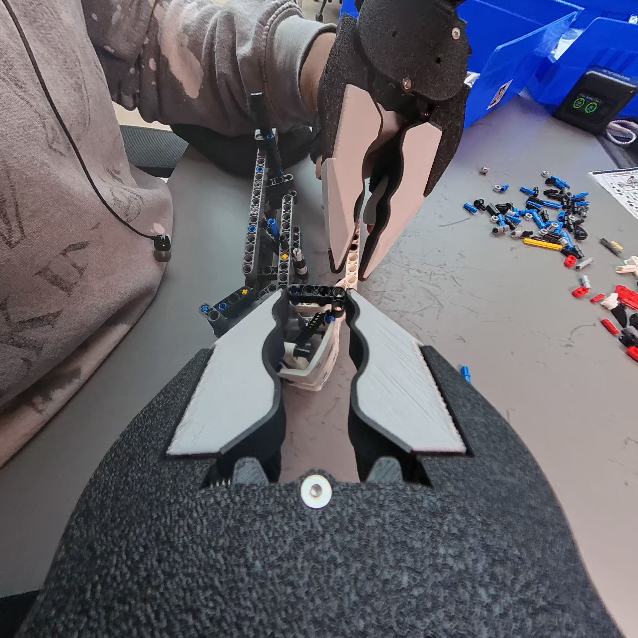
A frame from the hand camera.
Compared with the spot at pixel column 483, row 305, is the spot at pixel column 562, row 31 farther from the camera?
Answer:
yes
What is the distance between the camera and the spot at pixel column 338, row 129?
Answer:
The depth is 151 mm.
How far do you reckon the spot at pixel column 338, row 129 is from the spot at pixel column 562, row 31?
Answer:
Somewhere around 509 mm.
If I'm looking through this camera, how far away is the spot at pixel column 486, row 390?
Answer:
It's about 205 mm away.
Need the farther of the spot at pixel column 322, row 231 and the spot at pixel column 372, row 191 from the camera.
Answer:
The spot at pixel column 322, row 231, I'd say.
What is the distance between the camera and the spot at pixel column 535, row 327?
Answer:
I'd estimate 237 mm.
